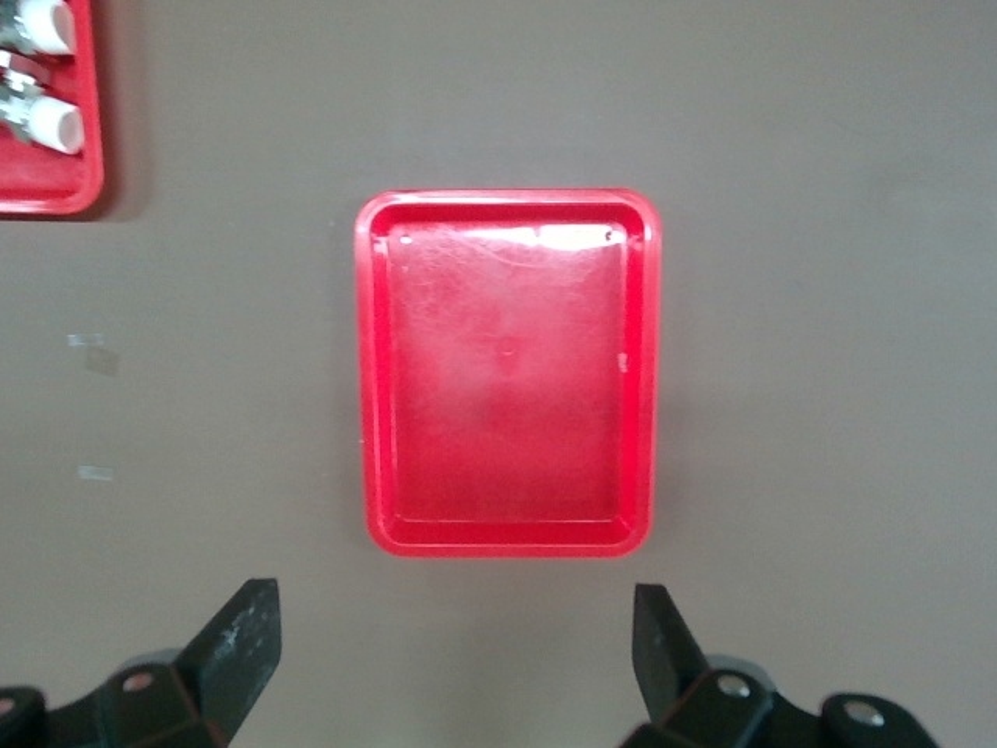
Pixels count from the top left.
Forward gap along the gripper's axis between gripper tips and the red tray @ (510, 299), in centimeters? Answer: ~40.4 cm
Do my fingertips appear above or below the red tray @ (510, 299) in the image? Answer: below
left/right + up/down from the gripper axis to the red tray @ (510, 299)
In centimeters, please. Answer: right by 2.2 cm, then up by 8.4 cm
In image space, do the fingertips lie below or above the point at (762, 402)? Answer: below
